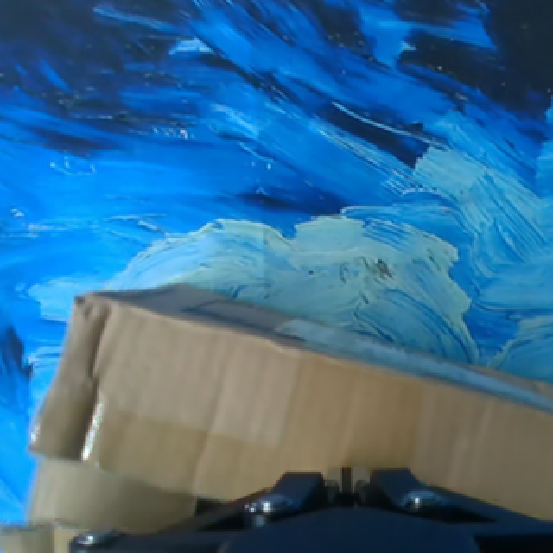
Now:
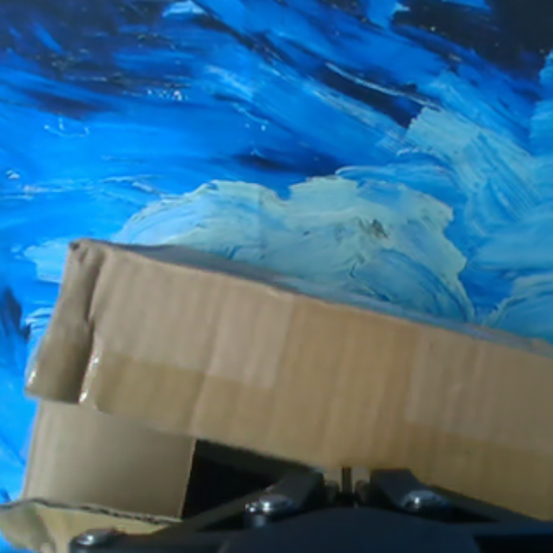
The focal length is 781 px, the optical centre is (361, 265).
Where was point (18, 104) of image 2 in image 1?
[23, 141]
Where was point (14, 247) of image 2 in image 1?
[18, 286]
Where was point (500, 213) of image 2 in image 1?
[506, 253]
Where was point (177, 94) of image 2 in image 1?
[183, 132]
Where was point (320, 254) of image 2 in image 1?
[324, 294]
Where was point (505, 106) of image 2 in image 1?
[511, 146]
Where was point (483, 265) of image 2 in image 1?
[487, 306]
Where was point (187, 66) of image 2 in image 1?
[194, 105]
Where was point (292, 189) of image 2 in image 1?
[298, 228]
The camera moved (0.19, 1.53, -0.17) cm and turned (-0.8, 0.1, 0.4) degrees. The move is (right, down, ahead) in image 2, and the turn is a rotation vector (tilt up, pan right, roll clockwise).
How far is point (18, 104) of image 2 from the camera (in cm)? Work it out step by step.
In image 1: (23, 141)
Lens distortion: small
Without the rotation = (23, 141) rotated by (0.8, -0.1, -0.4) degrees = (20, 132)
Disparity in y = 132 - 104 = 28 px
Pixels from centre = 132 - 265 = -133 px
Depth = (focal length * move down - pixels from centre * move ahead) / disparity = (781 * 1.53 - (-133) * (-0.17)) / 28 = (1194.93 - 22.61) / 28 = 1172.32 / 28 = 41.9 cm
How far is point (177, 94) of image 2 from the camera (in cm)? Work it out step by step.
In image 1: (183, 132)
Lens distortion: small
Without the rotation = (183, 132) rotated by (0.8, -0.1, -0.4) degrees = (180, 122)
Disparity in y = 122 - 94 = 28 px
Pixels from centre = 122 - 265 = -143 px
Depth = (focal length * move down - pixels from centre * move ahead) / disparity = (781 * 1.53 - (-143) * (-0.17)) / 28 = (1194.93 - 24.31) / 28 = 1170.62 / 28 = 41.8 cm
